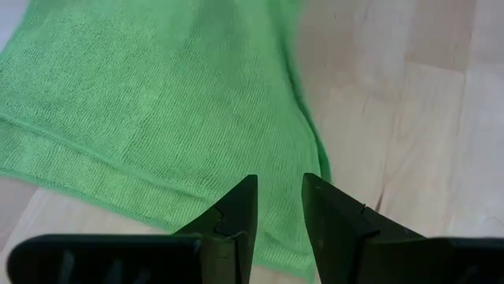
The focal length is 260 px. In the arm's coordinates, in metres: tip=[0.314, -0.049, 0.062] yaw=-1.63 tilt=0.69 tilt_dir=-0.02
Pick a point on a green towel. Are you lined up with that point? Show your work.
Green towel: pixel (153, 109)
Going straight down, the gripper lands at: (272, 207)
Gap right in the image ~ -0.094 m
Gap up in the image ~ 0.077 m
Image right, in the arm's axes = (cos(yaw), sin(yaw)) = (cos(-1.63), sin(-1.63)) = (-0.059, -0.998)
Image up, in the arm's axes = (-sin(yaw), cos(yaw)) = (0.998, -0.059)
Move = gap right * image right + gap up * image up = -0.094 * (-0.059, -0.998) + 0.077 * (0.998, -0.059) = (0.082, 0.089) m
New position = tip + move = (0.314, -0.049) + (0.082, 0.089) = (0.396, 0.040) m
Length of the move = sqrt(0.082**2 + 0.089**2) = 0.121 m
Lined up (within 0.02 m)? 0.121 >= 0.02, so no
